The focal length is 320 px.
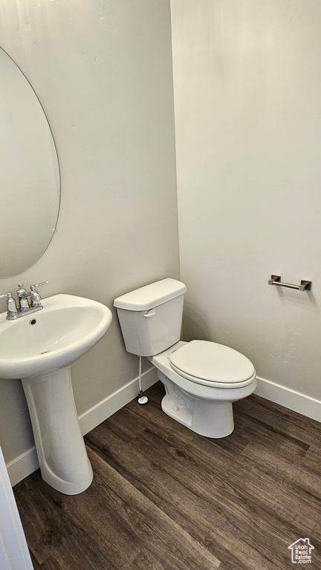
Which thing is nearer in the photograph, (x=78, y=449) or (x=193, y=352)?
(x=78, y=449)

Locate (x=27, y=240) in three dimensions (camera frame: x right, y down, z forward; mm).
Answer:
(-569, -192, 1363)

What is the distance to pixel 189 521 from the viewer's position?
1.30 metres

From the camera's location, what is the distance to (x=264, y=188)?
65.1 inches

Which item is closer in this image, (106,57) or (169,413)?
(106,57)

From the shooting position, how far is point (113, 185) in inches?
64.9

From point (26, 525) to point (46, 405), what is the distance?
51 cm

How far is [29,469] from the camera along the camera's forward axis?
1.53 m

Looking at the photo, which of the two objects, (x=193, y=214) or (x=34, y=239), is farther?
(x=193, y=214)

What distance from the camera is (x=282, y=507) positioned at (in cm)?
134

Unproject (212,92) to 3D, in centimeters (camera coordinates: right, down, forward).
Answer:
(28, -103, 171)

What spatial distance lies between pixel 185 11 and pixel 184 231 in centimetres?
117

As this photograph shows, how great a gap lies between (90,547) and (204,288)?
143cm

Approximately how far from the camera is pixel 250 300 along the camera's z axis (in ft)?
6.16

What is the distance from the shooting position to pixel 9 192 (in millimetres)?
1287

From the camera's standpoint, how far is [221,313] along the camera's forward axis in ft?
6.73

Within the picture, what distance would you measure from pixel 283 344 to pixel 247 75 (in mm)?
1408

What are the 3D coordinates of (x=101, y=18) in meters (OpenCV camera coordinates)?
(-0.27, -1.21, 1.45)

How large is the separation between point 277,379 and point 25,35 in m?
2.06

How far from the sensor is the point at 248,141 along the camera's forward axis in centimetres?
165

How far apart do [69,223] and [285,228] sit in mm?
1072
